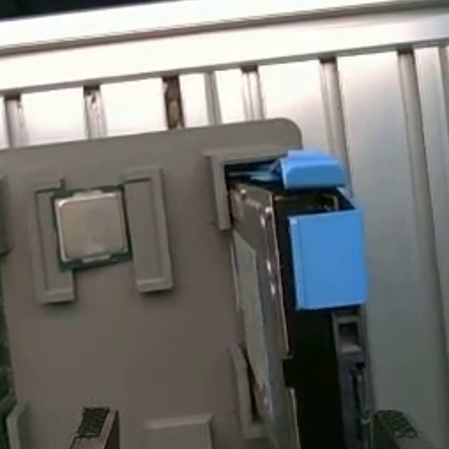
- Would 'it's to the left of the disk' be a correct hint for locating the processor chip @ (x=92, y=227) in this photo?
- yes
- Where would you grab the disk, its right or left side, to pull it in toward the middle of the image?
- left
- Were the two exactly the same model, which would appear tinier in this gripper's view, the disk or the processor chip @ (x=92, y=227)?
- the processor chip
- With focus locked on the disk, does the processor chip @ (x=92, y=227) sit behind the focus or in front of the focus?
- behind the focus
